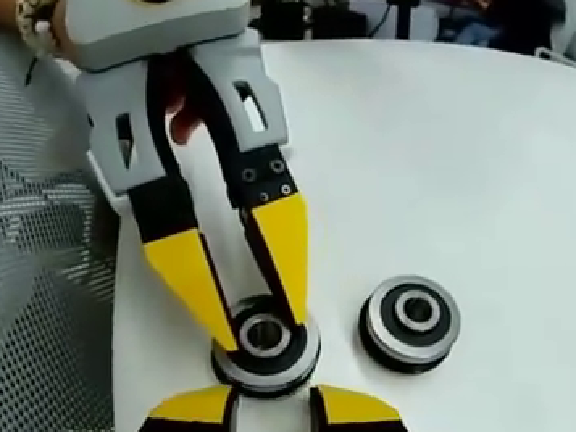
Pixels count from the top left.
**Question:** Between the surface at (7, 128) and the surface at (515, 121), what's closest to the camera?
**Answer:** The surface at (7, 128).

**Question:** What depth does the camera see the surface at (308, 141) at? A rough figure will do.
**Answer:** 27 centimeters.

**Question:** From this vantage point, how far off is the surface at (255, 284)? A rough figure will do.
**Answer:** 17 centimeters.

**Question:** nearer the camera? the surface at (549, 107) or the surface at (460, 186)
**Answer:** The surface at (460, 186).

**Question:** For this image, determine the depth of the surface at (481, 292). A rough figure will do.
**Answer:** 16 centimeters.

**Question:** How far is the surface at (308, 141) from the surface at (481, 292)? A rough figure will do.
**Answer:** 17 centimeters.

